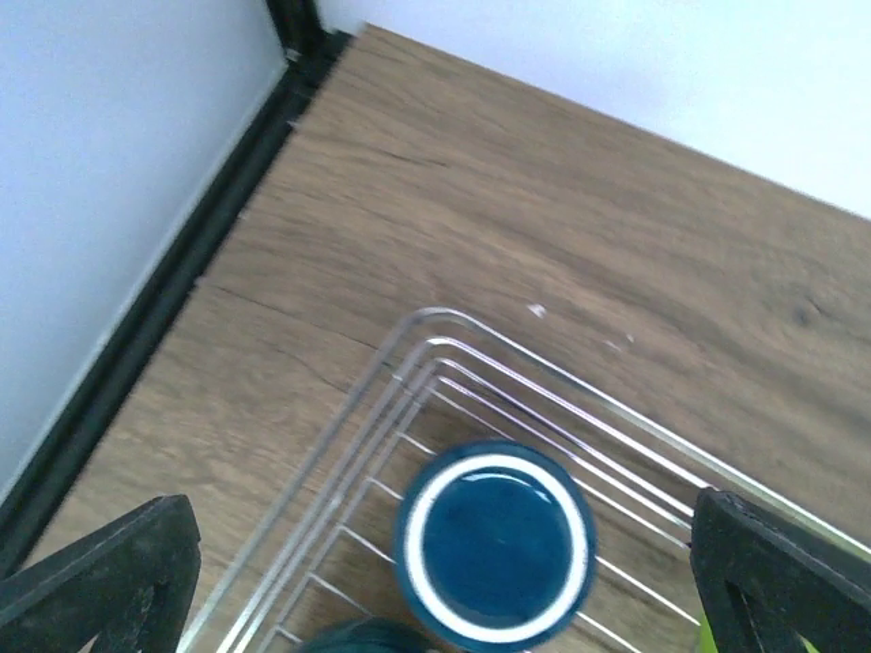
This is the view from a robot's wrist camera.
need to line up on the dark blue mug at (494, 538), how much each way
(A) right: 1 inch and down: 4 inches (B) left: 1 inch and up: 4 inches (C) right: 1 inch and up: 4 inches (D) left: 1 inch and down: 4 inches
(A) right: 1 inch and down: 4 inches
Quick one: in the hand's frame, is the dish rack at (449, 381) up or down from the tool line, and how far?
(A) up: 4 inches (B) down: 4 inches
(B) down: 4 inches
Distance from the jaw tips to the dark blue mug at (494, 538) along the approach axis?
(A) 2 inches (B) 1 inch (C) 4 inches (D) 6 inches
(C) 4 inches
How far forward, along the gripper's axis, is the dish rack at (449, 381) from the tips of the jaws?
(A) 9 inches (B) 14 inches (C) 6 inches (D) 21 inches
(A) 9 inches
